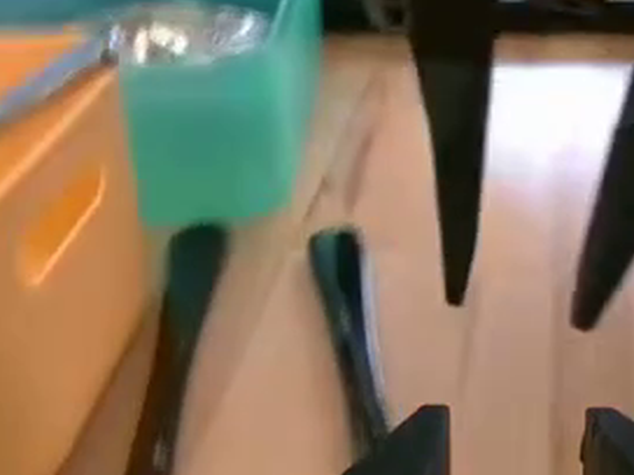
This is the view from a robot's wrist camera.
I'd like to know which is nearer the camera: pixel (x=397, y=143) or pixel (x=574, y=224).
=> In the depth comparison of pixel (x=397, y=143) and pixel (x=574, y=224), the closer one is pixel (x=574, y=224).
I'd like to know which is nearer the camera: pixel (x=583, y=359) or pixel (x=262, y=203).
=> In the depth comparison of pixel (x=583, y=359) and pixel (x=262, y=203), the closer one is pixel (x=583, y=359).
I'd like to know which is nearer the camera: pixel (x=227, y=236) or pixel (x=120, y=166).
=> In the depth comparison of pixel (x=227, y=236) and pixel (x=120, y=166), the closer one is pixel (x=120, y=166).
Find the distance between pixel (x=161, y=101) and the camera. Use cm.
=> The scene depth at pixel (x=161, y=101) is 27.6 cm.
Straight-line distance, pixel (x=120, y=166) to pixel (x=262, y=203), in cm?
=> The vector from pixel (x=120, y=166) to pixel (x=262, y=203) has a length of 7.9 cm.
